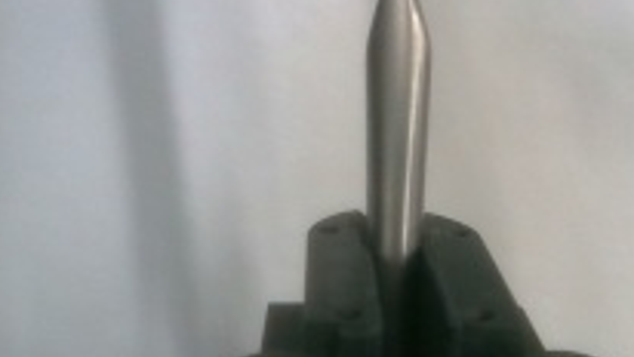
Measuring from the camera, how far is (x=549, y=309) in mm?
168

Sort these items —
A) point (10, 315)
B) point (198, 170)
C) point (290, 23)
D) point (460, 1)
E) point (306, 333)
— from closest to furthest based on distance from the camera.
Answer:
point (306, 333), point (10, 315), point (198, 170), point (290, 23), point (460, 1)

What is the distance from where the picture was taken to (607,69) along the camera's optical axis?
0.672ft

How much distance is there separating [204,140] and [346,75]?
4.0 centimetres

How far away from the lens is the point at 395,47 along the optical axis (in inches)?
3.48

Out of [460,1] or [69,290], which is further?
[460,1]

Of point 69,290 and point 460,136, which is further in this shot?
point 460,136

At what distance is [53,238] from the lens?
12.6 centimetres

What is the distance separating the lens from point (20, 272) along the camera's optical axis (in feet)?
0.399

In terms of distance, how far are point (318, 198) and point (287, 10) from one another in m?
0.047

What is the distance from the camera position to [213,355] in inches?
5.16

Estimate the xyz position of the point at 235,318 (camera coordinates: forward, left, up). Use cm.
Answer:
(13.5, 1.7, -2.9)

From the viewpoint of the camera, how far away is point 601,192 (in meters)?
0.188

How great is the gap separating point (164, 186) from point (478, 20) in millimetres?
102

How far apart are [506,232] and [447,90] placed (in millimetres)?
40

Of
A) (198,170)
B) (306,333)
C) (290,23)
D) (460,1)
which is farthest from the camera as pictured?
(460,1)

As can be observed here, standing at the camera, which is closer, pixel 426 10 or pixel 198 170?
pixel 198 170

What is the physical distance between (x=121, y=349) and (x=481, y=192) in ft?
0.314

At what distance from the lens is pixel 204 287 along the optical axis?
13.4cm

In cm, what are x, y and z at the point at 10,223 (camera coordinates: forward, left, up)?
(12.4, 5.6, -0.8)

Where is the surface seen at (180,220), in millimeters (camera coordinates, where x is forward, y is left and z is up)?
(137, 28, -9)

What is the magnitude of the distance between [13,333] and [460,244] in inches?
3.18

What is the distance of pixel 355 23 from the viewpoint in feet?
0.557
